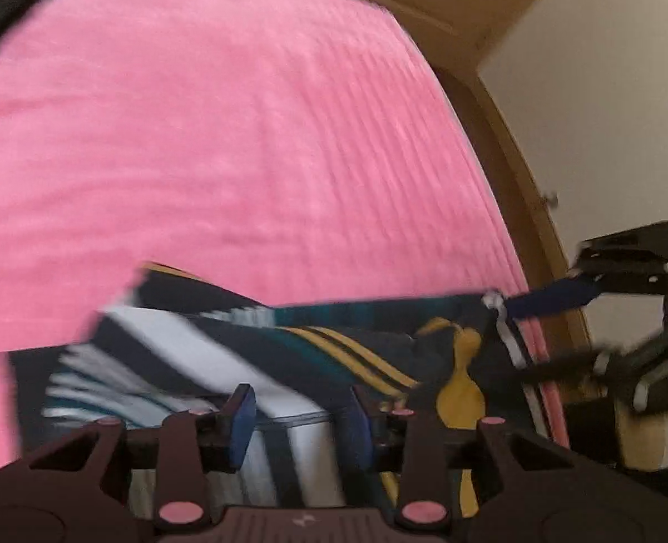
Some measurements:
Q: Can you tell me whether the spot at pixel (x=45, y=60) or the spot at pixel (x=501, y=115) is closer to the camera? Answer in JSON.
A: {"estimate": "spot at pixel (x=45, y=60)"}
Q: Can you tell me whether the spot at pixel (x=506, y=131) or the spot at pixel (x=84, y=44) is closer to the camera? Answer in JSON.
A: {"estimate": "spot at pixel (x=84, y=44)"}
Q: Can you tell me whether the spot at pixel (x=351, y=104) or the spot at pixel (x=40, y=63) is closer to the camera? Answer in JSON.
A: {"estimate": "spot at pixel (x=40, y=63)"}
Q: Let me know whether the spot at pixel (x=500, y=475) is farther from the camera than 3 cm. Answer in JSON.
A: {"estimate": true}
